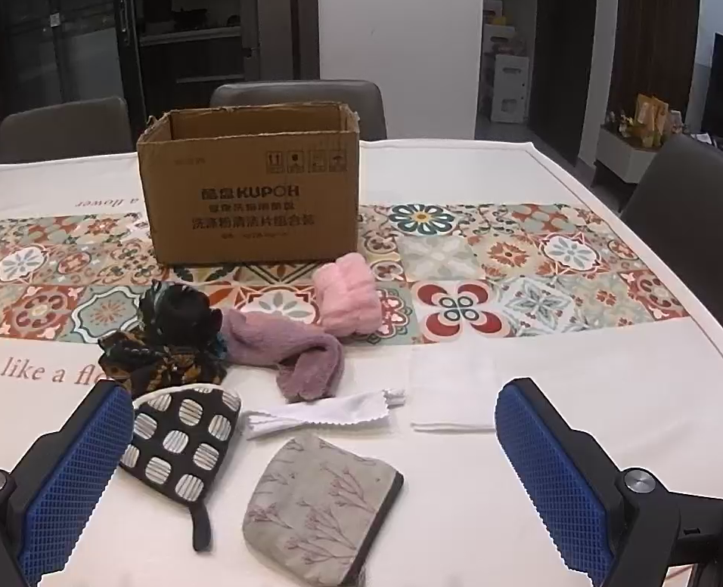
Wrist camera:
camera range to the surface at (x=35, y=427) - 31.2 cm
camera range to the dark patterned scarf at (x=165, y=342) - 35.7 cm
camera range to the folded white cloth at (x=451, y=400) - 37.0 cm
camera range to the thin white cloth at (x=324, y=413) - 34.6 cm
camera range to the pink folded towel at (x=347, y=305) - 40.6 cm
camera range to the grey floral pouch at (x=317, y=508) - 27.3 cm
